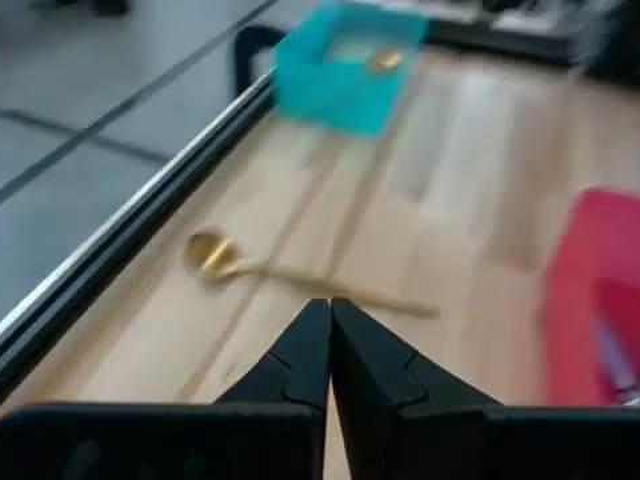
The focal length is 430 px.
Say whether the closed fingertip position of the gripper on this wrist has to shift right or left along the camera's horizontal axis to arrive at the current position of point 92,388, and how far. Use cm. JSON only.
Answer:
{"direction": "left", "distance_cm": 13.5}

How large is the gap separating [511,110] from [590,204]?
9.47 inches

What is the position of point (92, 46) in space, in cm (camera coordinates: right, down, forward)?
(-147.4, -125.8, 270.7)

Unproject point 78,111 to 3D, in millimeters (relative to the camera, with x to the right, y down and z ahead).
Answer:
(-1242, -660, 2137)

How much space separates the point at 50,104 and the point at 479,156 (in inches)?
95.31

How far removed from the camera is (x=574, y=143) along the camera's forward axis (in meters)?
0.45

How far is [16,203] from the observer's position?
162.7 cm

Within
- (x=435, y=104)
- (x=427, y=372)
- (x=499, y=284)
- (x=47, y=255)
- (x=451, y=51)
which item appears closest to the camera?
(x=427, y=372)

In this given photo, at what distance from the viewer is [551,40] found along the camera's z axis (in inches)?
23.50

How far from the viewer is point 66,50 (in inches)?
103.89

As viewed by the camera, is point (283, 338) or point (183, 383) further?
point (183, 383)

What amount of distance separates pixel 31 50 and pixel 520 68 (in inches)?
121.10

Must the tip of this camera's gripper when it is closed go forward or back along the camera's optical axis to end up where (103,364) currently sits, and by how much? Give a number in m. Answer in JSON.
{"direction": "forward", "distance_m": 0.141}

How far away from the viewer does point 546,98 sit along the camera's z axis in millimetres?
520

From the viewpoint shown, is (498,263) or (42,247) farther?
(42,247)

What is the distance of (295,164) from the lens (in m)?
0.40

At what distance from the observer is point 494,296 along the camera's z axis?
1.011 ft

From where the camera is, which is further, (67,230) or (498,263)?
(67,230)

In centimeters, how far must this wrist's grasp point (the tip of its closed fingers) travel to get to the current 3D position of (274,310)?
18.3

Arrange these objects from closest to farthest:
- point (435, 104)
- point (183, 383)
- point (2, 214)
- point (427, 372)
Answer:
point (427, 372) → point (183, 383) → point (435, 104) → point (2, 214)

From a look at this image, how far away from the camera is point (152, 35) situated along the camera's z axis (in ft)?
9.36

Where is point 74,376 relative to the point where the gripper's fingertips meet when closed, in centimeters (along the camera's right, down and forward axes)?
(-14.8, 6.0, 13.4)

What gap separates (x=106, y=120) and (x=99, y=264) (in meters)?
2.12

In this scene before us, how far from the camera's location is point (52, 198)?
1.67 meters

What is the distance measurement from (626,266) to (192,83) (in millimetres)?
2463

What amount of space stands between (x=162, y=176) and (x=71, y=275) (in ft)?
0.38

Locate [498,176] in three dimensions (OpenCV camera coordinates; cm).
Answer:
(16.3, -5.8, 40.6)
